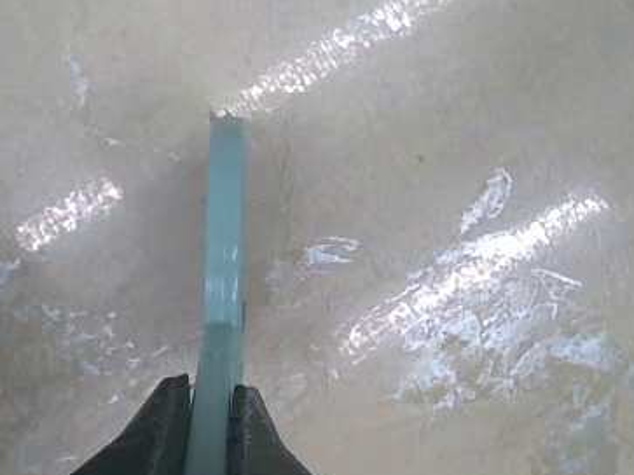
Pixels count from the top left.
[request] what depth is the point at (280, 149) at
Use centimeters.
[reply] I'd say 30.5 cm.
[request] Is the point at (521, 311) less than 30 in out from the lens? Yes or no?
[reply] Yes.
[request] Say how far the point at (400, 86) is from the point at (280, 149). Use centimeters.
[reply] Estimated: 5.9 cm.
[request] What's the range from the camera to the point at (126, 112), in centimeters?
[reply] Its depth is about 29.6 cm.
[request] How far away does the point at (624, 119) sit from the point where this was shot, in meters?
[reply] Its depth is about 0.321 m.
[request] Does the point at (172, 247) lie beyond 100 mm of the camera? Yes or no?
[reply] Yes.
